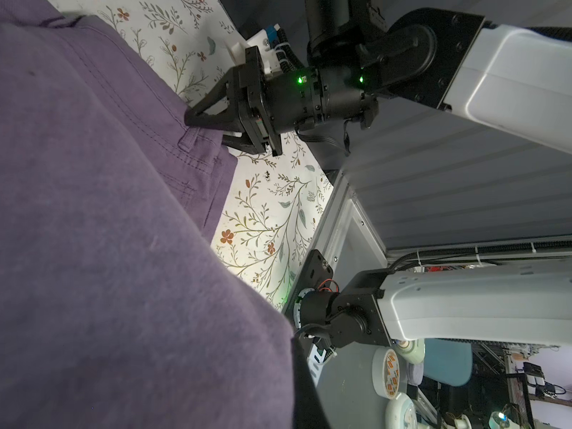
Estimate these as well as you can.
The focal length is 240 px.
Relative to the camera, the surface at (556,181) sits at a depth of 41 centimeters.
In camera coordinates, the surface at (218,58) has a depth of 35 centimeters.
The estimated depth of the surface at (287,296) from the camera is 38 centimeters.
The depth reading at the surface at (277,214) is 39 centimeters.
